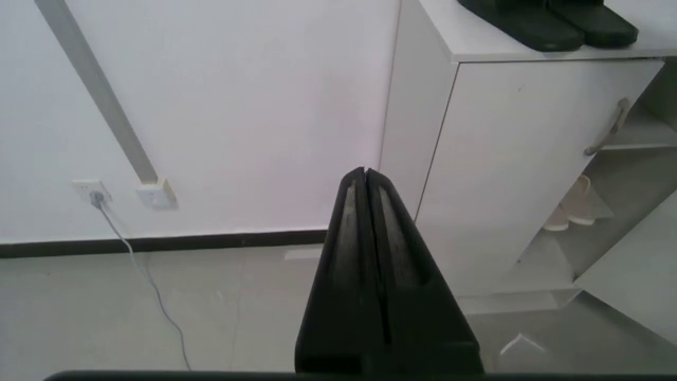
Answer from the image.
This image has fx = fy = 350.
- Okay, the surface at (76,133) versus the surface at (160,337): which one's closer to the camera?
= surface at (76,133)
- Distance of the surface at (489,70) from camera < 60 cm? True or false?
= true
- From this vantage point, how far off is the surface at (626,340) in centimeters? Just the number.
= 85.5
- How far away from the viewer does the surface at (435,141) sit in centimeters? Just the number.
= 41.5
- When you look at this photo, can you tell me which of the two, the surface at (86,319) or the surface at (527,32), is positioned farther away from the camera that took it?
= surface at (86,319)
- Measure how far the surface at (626,340) and the surface at (435,141) are from each other. Measure in centimeters. Just the number.
= 86.9
